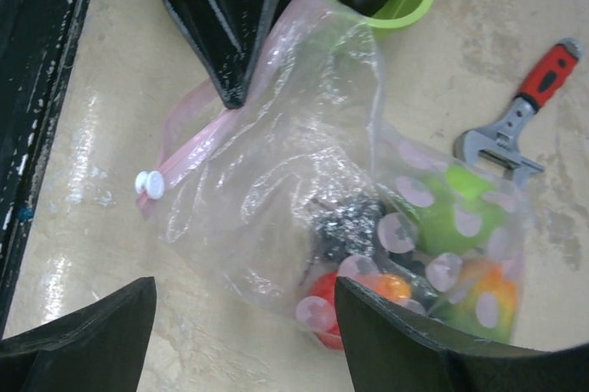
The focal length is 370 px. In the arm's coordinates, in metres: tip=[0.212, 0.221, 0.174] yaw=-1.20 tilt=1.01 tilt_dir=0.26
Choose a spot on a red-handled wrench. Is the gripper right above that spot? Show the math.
Red-handled wrench: pixel (534, 99)
Where the gripper would land: (207, 288)
Error right in the image ≈ 0.354 m
Error up in the image ≈ 0.201 m
Image right, in the arm's axes = (cos(yaw), sin(yaw)) = (cos(-1.20), sin(-1.20)) = (0.362, -0.932)
Image up, in the arm's axes = (-sin(yaw), cos(yaw)) = (0.932, 0.362)
Move = error right × image right + error up × image up = 0.354 × (0.362, -0.932) + 0.201 × (0.932, 0.362) = (0.315, -0.257) m
Goal = tip + move = (0.212, 0.221) + (0.315, -0.257) = (0.527, -0.036) m
Distance to move = √(0.315² + (-0.257)²) = 0.407 m
Lined up (within 0.02 m)? 0.407 ≥ 0.02, so no
